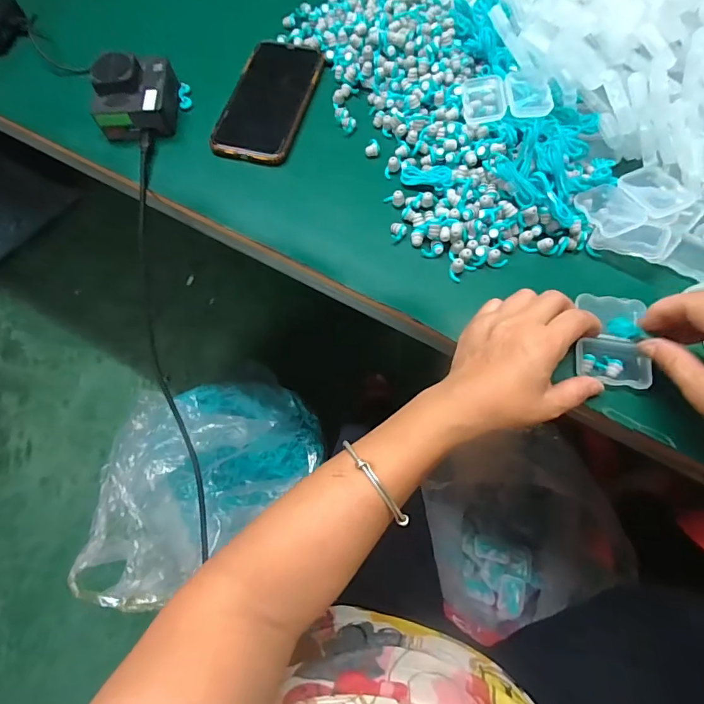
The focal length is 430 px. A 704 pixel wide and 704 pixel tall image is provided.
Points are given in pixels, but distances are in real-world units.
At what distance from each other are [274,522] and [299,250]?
0.234m

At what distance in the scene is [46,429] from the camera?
1058 mm

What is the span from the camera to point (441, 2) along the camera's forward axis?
450 millimetres

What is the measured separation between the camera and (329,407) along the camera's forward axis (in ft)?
3.470

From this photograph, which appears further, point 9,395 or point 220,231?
point 9,395

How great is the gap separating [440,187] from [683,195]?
0.201m

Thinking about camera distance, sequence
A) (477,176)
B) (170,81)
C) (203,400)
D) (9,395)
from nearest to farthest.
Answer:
(477,176) → (170,81) → (203,400) → (9,395)

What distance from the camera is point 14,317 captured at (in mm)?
1155

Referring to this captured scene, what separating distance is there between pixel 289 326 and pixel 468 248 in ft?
2.614

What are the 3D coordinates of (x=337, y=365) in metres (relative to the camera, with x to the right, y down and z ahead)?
(-0.037, 0.034, 1.061)

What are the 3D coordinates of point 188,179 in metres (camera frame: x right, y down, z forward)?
(-0.162, -0.171, 0.426)

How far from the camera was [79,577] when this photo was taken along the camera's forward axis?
60.2cm

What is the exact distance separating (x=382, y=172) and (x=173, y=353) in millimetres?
889

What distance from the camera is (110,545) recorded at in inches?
25.34

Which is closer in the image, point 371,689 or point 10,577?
point 371,689

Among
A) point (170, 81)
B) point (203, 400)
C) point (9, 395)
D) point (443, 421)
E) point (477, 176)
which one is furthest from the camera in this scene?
point (9, 395)

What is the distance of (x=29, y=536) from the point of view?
95.1 cm

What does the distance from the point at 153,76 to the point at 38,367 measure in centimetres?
93.5

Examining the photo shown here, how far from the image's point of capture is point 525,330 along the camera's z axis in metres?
0.310

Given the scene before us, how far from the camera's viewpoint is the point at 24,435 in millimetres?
1031

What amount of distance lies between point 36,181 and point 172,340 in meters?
0.592

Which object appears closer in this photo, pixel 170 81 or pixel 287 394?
pixel 170 81

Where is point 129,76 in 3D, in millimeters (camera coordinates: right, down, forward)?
(-212, -263, 409)
